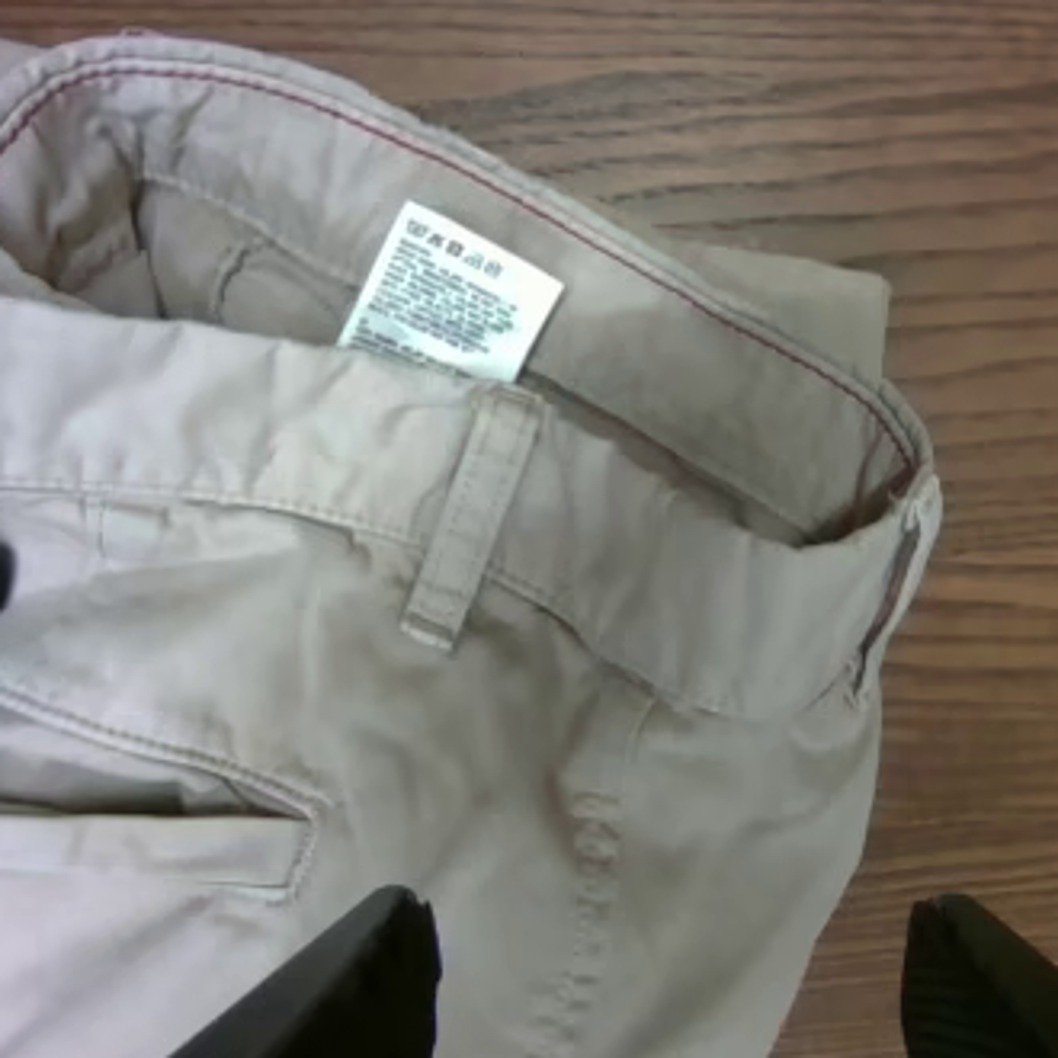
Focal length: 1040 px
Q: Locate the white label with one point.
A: x=453, y=299
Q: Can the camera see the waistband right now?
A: Yes.
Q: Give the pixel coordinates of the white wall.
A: Not in view.
